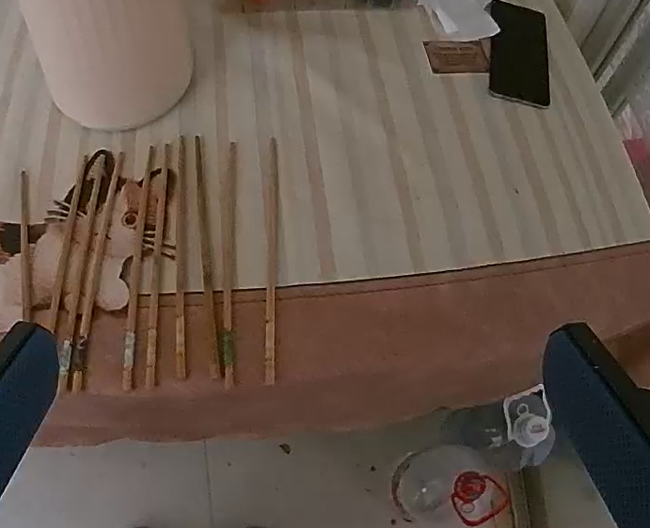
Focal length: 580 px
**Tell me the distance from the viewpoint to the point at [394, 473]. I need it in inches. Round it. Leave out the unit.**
47

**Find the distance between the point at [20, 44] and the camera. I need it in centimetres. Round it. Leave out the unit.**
57

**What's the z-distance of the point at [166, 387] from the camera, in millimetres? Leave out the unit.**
463

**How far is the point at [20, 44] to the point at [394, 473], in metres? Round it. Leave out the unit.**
1.06

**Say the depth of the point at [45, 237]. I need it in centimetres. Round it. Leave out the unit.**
50

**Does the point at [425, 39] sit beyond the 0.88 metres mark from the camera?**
No

